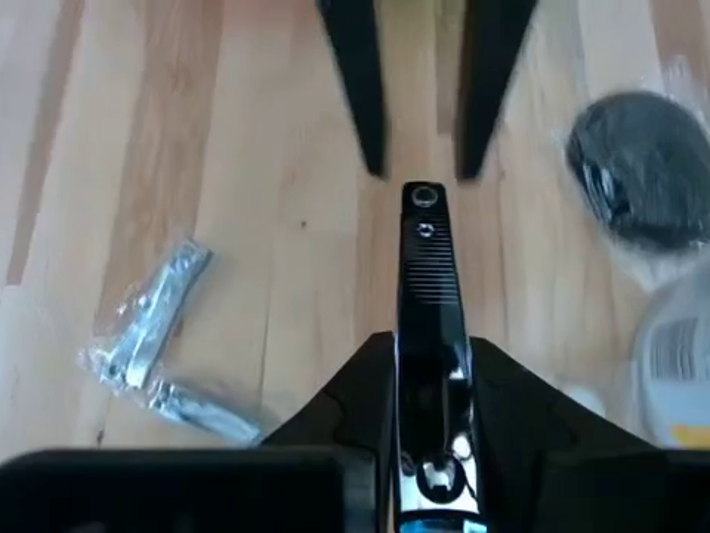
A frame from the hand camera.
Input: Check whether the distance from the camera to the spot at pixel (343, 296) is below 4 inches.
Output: No.
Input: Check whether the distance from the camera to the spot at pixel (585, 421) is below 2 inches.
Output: No.
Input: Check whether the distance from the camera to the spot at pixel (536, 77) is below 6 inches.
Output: No.
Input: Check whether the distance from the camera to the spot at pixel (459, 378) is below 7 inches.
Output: Yes.
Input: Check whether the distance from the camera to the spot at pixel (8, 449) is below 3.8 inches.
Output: No.
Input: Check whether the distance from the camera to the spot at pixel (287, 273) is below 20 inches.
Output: Yes.
